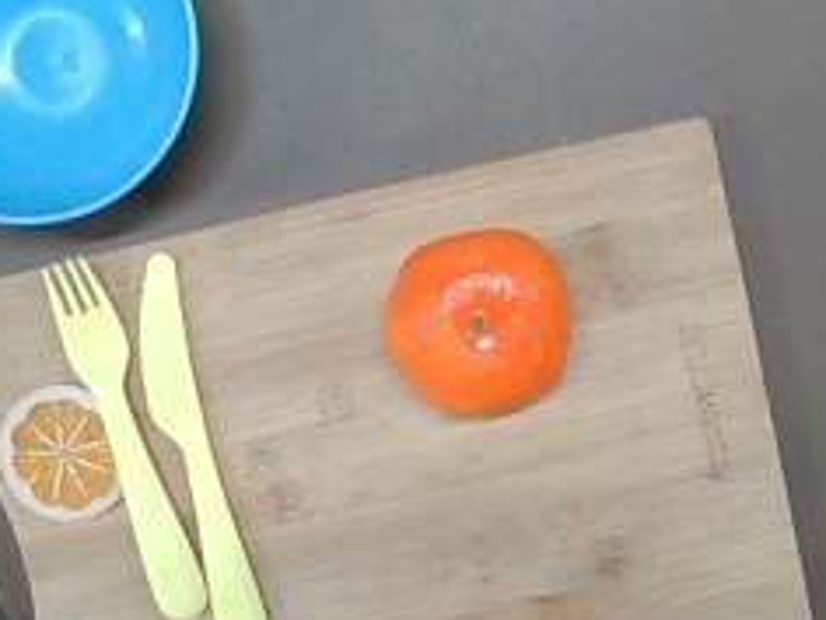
Input: If a gripper carried one of them right in front of its camera, which would leave less of the scene visible, the orange @ (477,295) or the blue bowl @ (19,15)?
Output: The blue bowl
Input: If one sentence says the cutting board @ (572,555) is not left of centre and another says the cutting board @ (572,555) is not right of centre, which sentence is wrong, the first or the second?
Output: The second
